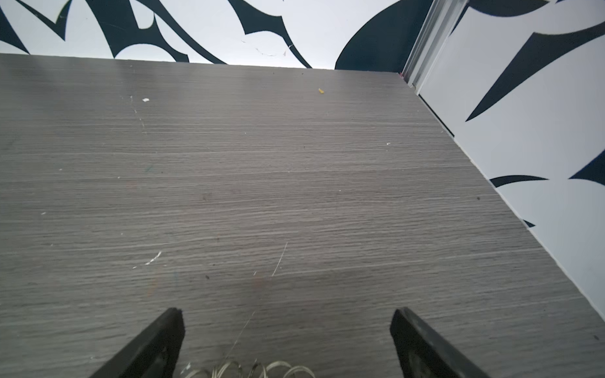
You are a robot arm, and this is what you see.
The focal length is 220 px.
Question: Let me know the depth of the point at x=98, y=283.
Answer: 13.9 cm

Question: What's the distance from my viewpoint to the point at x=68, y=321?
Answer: 12.4 cm

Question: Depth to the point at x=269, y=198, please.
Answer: 20.4 cm

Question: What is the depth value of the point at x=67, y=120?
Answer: 23.1 cm

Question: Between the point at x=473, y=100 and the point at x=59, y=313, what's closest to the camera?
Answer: the point at x=59, y=313

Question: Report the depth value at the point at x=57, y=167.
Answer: 19.2 cm

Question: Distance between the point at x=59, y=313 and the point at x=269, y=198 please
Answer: 15.7 cm

